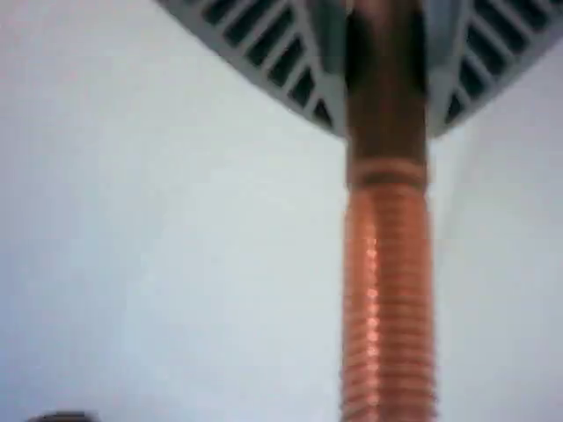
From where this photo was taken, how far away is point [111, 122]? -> 19.4 centimetres.
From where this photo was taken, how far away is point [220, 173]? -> 20.3 centimetres.
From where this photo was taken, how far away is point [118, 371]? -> 28.7 centimetres.
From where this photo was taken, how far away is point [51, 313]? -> 26.1 centimetres.
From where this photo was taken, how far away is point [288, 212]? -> 21.3 centimetres.
